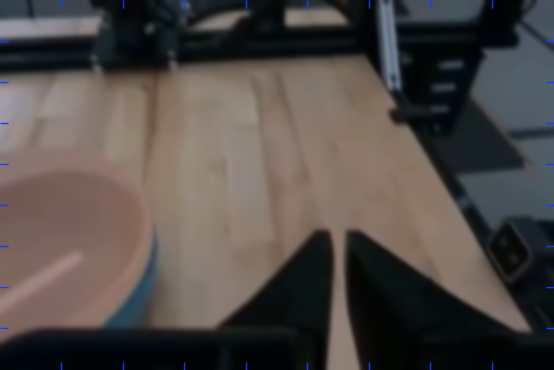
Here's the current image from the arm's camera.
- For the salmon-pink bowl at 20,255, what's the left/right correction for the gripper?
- 0.246m left
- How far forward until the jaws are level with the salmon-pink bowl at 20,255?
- 0.195m
